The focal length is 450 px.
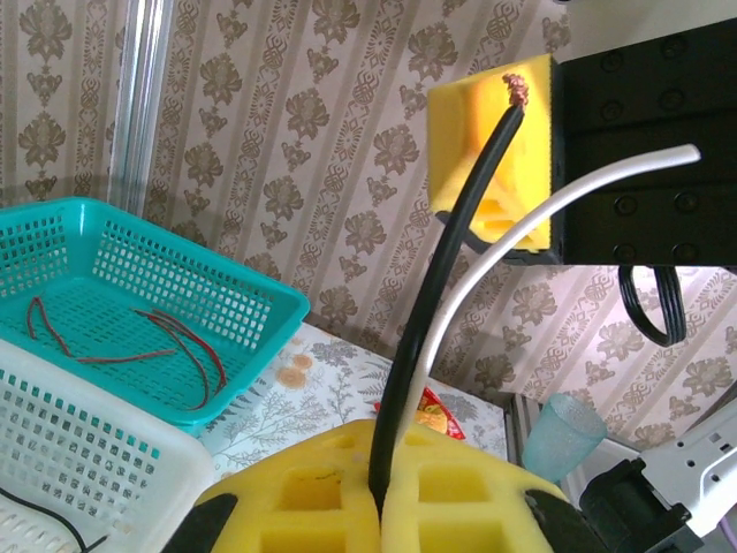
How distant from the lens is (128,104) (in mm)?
672

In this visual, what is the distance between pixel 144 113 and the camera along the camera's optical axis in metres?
0.691

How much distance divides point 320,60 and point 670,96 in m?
0.576

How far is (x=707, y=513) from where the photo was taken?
0.364 m

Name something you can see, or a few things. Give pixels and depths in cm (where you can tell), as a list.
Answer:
- thin white cable (541, 212)
- teal basket (248, 304): 57.9 cm
- black cable (428, 283)

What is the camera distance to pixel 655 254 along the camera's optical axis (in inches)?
5.39

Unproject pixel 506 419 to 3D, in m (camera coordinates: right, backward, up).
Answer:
(0.208, -0.694, -0.221)

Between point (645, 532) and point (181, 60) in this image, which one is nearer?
point (645, 532)

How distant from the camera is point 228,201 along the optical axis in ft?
2.396

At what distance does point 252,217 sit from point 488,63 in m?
0.419

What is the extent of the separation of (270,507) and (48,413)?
1.197ft

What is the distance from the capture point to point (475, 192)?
7.5cm

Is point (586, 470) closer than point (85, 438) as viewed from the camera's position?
No

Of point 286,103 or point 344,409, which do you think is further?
point 286,103

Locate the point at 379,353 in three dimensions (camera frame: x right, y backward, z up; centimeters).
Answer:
(1.2, -77.1, -13.0)

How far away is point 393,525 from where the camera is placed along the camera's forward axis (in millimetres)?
57

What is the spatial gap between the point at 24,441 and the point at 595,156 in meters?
0.427

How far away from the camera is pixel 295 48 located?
0.626m
